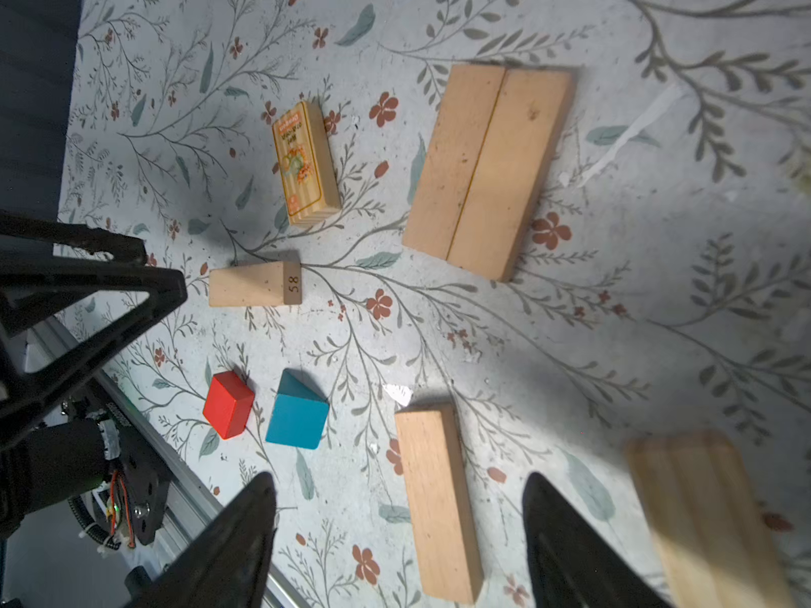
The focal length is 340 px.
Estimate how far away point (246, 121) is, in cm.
23.7
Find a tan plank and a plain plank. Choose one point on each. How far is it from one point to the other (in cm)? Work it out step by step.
Tan plank: pixel (463, 117), depth ≈ 14.2 cm
Plain plank: pixel (449, 558), depth ≈ 14.6 cm
Offset across the image ≈ 17.5 cm
Depth offset = 14.6 − 14.2 = 0.4 cm
Total distance = √(offset across the image² + depth offset²) = √(17.5² + 0.4²) = 17.5 cm
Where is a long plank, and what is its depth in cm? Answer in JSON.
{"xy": [712, 539], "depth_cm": 10.2}
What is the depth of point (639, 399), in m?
0.123
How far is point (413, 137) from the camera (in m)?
0.170
